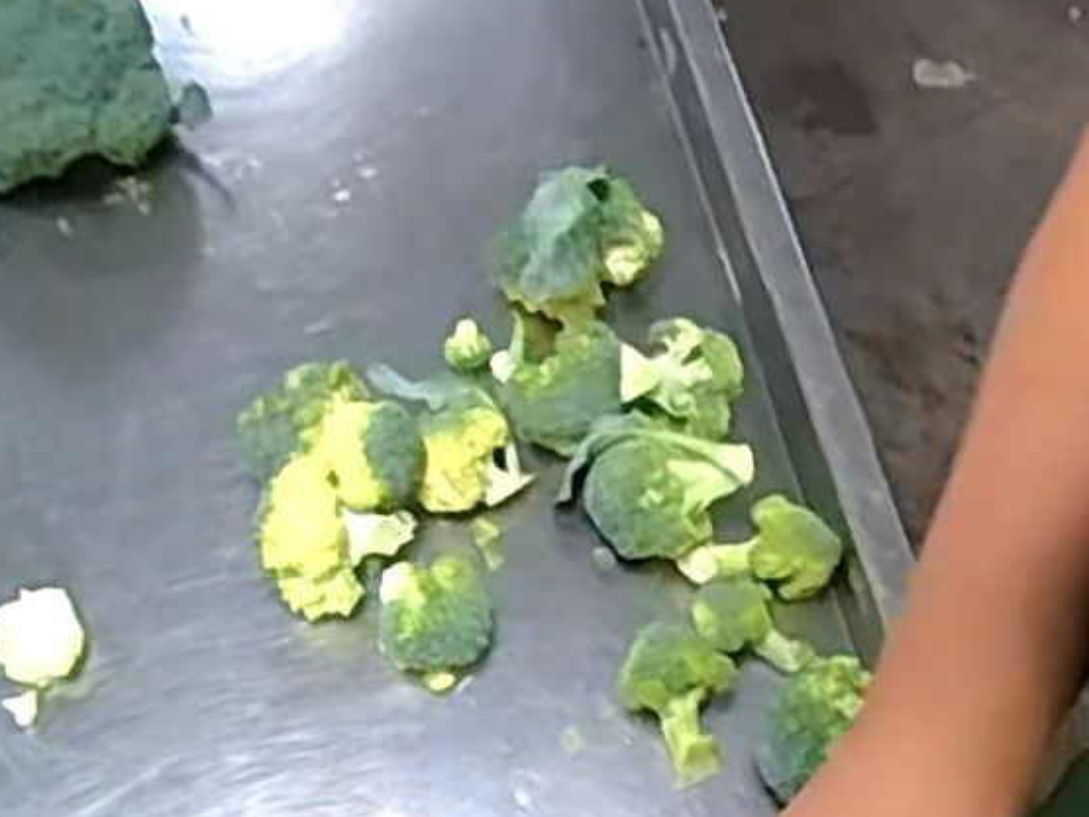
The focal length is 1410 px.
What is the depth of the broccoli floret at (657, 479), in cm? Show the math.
Edge pixels: (584, 438), (748, 486)
Actual size: about 7.2 cm
Size in pixels = sqrt((748 - 584)^2 + (486 - 438)^2) = 171 px
Depth = focal length * actual size / size in pixels = 1410 * 7.2 / 171 = 59.4 cm
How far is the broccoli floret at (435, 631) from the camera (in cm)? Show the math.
Edge pixels: (443, 554), (442, 694)
Actual size: about 5.7 cm
Size in pixels = sqrt((443 - 442)^2 + (694 - 554)^2) = 140 px
Depth = focal length * actual size / size in pixels = 1410 * 5.7 / 140 = 57.4 cm
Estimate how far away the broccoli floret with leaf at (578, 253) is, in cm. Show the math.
Edge pixels: (512, 306), (631, 187)
Actual size: about 7.7 cm
Size in pixels = sqrt((631 - 512)^2 + (306 - 187)^2) = 168 px
Depth = focal length * actual size / size in pixels = 1410 * 7.7 / 168 = 64.6 cm
